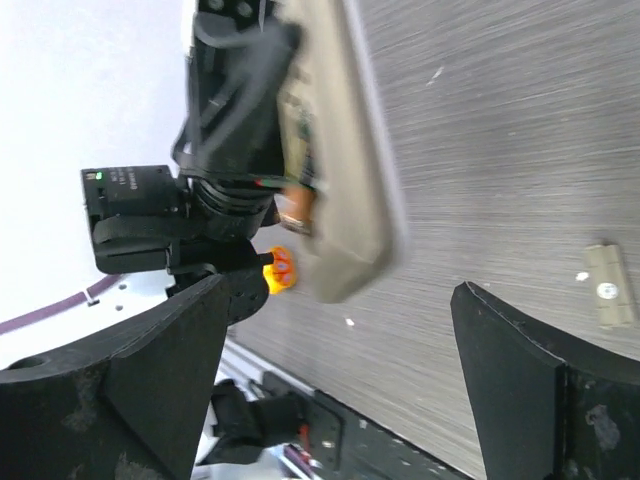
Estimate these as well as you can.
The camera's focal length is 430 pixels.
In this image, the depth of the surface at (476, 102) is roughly 38.7 centimeters.
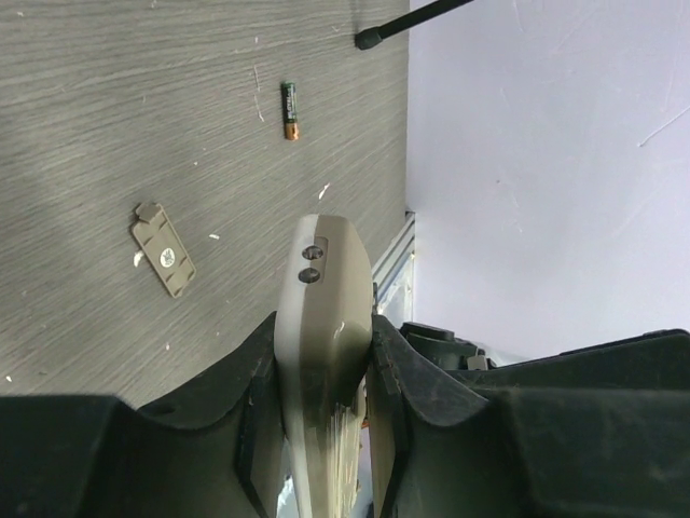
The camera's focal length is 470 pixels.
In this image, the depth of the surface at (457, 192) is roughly 73.7 centimeters.
